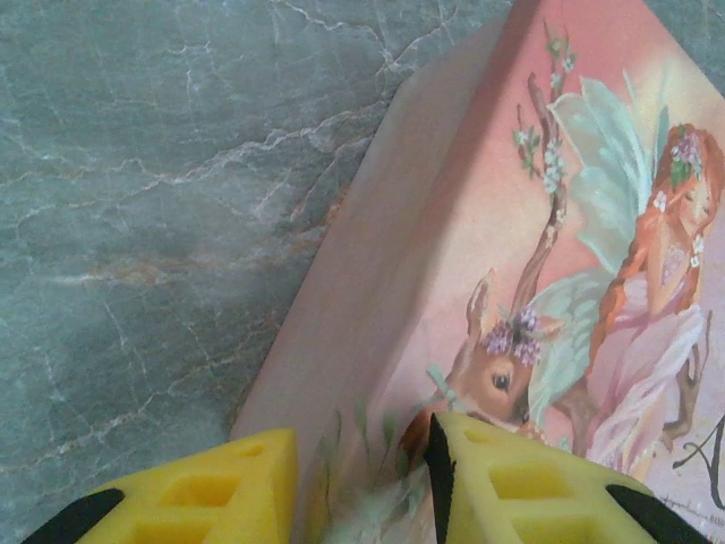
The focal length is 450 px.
Could you check if the surface at (662, 387) is closer to the camera than 30 cm? Answer in JSON.
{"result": true}
Could you check if the surface at (559, 61) is closer to the camera than 20 cm? Answer in JSON.
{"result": true}
Could you check if the surface at (224, 400) is closer to the camera than 13 cm? Answer in JSON.
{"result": false}
